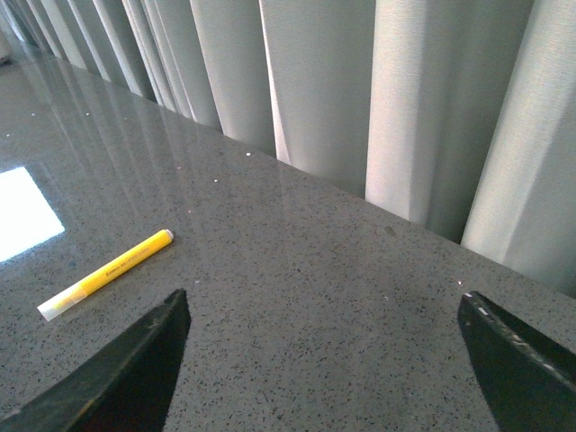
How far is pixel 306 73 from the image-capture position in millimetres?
372

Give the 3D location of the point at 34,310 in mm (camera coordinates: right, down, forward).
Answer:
(-227, 81, 317)

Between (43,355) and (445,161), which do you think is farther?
(445,161)

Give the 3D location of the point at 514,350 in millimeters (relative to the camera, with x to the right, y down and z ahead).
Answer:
(49, 28, 76)

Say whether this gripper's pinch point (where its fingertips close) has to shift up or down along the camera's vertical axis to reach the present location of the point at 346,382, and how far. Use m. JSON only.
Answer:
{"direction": "down", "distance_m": 0.091}

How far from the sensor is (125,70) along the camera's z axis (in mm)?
715

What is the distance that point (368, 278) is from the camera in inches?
12.73

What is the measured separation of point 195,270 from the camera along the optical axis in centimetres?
34.1

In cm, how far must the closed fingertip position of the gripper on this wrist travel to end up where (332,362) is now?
18.3

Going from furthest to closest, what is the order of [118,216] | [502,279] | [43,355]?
[118,216], [502,279], [43,355]

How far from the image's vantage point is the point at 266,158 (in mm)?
493

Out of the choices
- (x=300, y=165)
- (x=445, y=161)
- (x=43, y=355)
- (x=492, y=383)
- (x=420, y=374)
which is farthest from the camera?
(x=300, y=165)

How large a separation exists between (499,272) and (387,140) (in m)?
0.15

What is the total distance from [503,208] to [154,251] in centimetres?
32.1

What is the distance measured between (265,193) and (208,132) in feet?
0.66

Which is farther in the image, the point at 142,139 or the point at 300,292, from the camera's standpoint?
the point at 142,139

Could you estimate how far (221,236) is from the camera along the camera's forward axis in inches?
14.84

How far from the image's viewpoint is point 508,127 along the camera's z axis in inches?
10.14

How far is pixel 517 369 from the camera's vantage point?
7.6 cm

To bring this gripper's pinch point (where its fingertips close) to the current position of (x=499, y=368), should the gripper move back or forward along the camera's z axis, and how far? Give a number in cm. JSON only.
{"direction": "back", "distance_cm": 1.9}

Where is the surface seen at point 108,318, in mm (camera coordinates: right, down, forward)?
(-154, 84, 305)

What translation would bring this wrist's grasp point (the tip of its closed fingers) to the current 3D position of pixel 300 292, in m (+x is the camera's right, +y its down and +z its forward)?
(0.002, 0.041, 0.214)

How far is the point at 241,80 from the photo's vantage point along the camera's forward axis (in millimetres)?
468

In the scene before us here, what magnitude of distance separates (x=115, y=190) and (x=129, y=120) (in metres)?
0.24

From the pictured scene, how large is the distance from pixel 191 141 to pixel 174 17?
0.555 feet

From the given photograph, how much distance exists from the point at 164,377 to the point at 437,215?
358 millimetres

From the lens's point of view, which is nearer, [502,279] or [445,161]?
[502,279]
